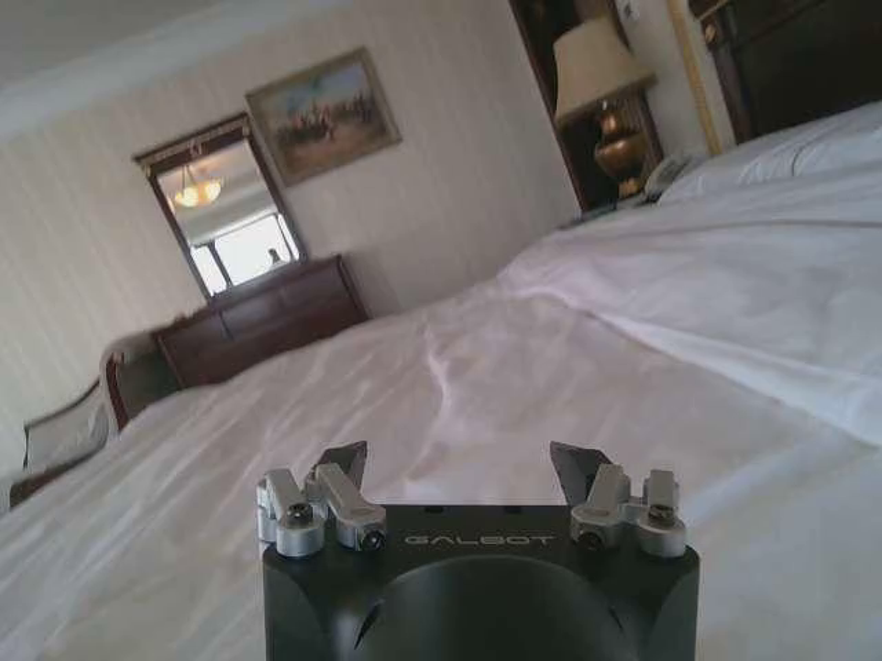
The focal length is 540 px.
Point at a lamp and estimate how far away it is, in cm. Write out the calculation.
Position in the image: (200, 193)
Edges: (183, 185), (218, 196)
Size in pixels = √((218 − 183)² + (196 − 185)²) = 37 px
Real size ≈ 22.2 cm
Depth = focal length × real size ÷ size in pixels = 540 × 22.2 ÷ 37 = 324.0 cm
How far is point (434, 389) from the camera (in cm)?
72.9
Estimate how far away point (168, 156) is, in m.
3.252
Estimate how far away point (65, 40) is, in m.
2.865
